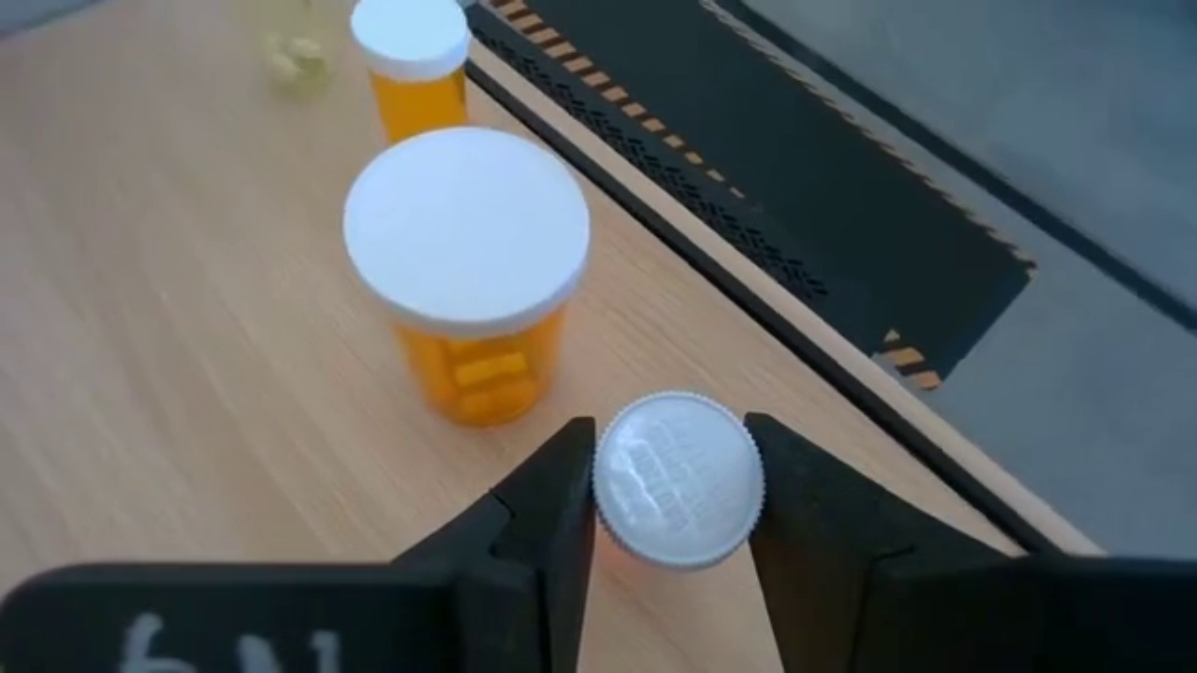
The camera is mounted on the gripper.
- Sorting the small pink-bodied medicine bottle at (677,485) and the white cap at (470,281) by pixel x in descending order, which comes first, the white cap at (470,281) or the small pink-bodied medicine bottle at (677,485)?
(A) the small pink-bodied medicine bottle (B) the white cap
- A
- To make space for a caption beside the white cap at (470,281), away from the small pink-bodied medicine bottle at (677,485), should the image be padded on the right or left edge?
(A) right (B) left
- B
